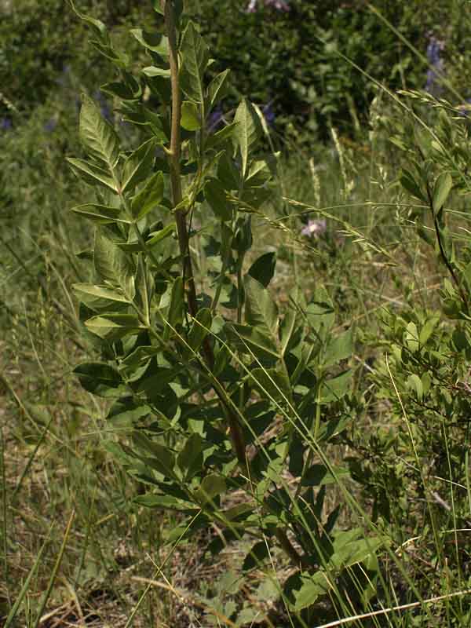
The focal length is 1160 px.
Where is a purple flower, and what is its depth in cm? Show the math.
Position in the image: (435, 66)
Edges: (433, 95), (436, 38)
Size in the image = √((436 − 433)² + (95 − 38)²) = 57 px
Real size ≈ 9.8 cm
Distance from the camera = focal length × real size ÷ size in the image = 1160 × 9.8 ÷ 57 = 199.4 cm
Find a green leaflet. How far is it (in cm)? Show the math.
Position in the image: (193, 63)
Edges: (191, 22), (194, 101)
Size in the image = √((194 − 191)² + (101 − 22)²) = 79 px
Real size ≈ 6.0 cm
Distance from the camera = focal length × real size ÷ size in the image = 1160 × 6.0 ÷ 79 = 88.1 cm
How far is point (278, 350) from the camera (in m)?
0.921
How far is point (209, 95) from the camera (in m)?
0.905
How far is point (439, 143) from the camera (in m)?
0.987
